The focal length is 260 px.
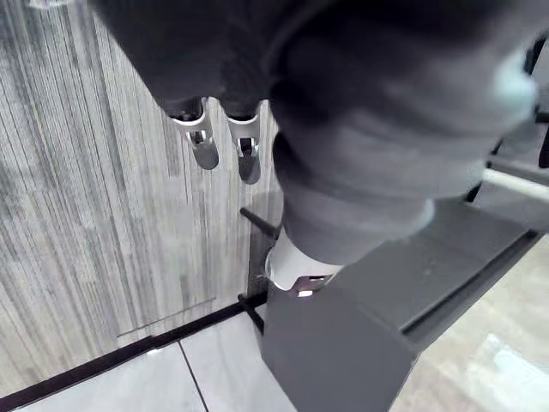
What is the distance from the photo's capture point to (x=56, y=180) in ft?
1.71

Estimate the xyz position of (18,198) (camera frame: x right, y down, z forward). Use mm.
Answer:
(-514, -30, 497)

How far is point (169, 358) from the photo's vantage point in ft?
2.58

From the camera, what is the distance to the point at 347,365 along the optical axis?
0.53m

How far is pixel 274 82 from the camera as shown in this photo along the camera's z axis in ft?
0.20

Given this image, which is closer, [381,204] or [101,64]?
[381,204]

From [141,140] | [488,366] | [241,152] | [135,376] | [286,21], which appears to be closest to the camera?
[286,21]

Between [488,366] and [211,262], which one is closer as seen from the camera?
[488,366]

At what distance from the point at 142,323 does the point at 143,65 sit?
91.7 centimetres

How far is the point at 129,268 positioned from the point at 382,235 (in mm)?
782

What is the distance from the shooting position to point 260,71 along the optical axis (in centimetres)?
6.6

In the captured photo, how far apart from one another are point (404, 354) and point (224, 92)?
1.543 feet

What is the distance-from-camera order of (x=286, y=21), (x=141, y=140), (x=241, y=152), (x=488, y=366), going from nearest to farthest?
(x=286, y=21), (x=241, y=152), (x=488, y=366), (x=141, y=140)

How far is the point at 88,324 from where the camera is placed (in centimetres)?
70.0

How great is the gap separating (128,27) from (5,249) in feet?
2.33

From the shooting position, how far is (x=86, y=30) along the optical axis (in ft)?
1.49

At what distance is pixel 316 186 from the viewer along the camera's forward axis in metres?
0.07

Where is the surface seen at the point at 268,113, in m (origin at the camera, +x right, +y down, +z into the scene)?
(-0.039, -0.288, 0.741)

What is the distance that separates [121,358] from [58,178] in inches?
22.04

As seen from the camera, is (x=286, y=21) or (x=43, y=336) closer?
(x=286, y=21)

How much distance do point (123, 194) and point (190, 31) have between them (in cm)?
65.8

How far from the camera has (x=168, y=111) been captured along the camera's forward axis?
0.11 m

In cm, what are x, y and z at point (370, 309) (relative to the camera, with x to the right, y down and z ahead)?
(15.1, 16.4, 44.8)
